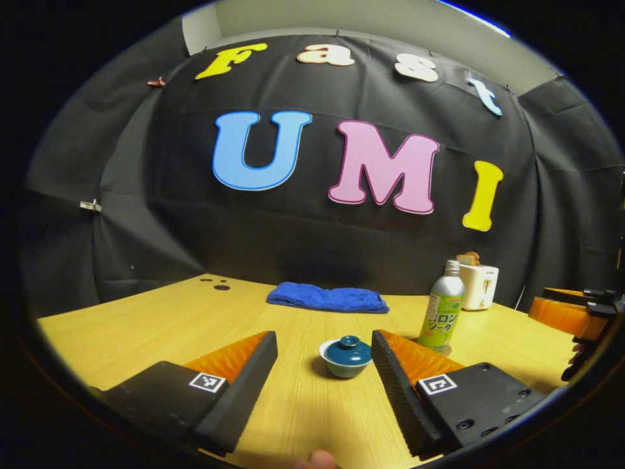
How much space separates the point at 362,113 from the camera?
63.5cm

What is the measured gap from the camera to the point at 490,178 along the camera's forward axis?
0.607 meters

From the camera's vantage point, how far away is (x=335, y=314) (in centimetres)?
51.9

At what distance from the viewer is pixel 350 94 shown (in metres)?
0.625

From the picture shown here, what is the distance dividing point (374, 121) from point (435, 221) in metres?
0.473

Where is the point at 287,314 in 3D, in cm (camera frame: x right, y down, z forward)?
(-6.6, 22.4, 49.0)

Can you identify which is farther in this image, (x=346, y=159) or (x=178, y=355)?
(x=346, y=159)

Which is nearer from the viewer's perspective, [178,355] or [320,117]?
[178,355]

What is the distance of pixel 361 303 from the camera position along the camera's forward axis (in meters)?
0.555

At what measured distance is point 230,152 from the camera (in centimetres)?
63.1

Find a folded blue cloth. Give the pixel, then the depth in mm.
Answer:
(327,299), 603 mm

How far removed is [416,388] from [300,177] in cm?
67.9

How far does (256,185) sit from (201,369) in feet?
2.136

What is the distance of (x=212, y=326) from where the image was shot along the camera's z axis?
343 mm

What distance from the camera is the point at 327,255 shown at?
71.0 centimetres

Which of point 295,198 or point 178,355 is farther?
point 295,198

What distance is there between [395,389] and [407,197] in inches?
27.73

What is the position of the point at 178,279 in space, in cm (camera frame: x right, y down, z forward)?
(-54.2, 19.6, 70.5)
